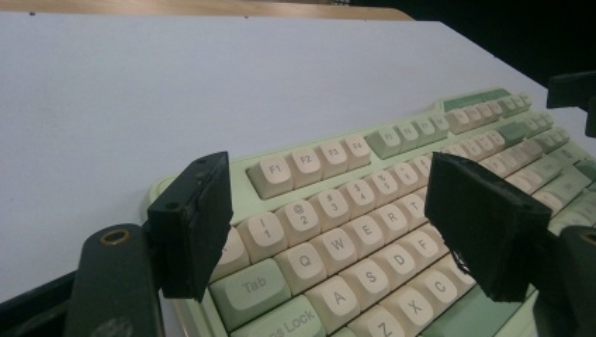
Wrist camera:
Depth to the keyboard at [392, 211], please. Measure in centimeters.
16.0 cm
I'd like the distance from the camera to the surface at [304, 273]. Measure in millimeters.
124 mm
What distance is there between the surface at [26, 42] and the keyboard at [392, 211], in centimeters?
28.7 cm
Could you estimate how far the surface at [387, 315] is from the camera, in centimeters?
12.2 cm
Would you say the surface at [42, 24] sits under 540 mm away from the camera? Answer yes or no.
yes
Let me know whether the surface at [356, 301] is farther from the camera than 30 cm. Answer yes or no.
no
